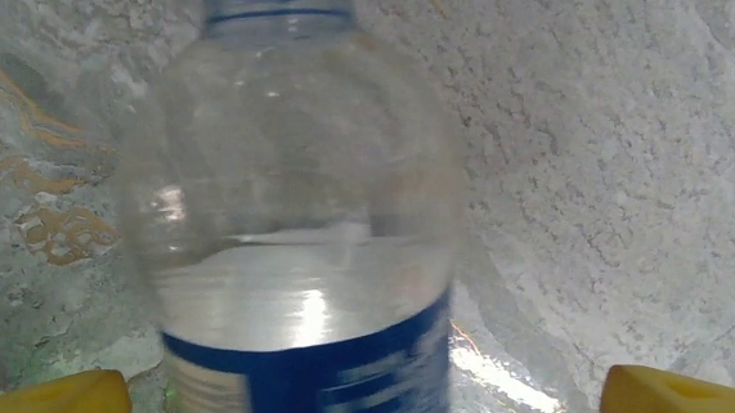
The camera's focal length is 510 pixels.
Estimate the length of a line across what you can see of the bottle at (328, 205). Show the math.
Real span ≈ 8.8 cm
Endpoints: (120, 207), (461, 204)
Apparent span = √((461 - 120)² + (207 - 204)²) = 341 px
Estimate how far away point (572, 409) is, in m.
0.14
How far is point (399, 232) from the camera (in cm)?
12.0
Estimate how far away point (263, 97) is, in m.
0.12
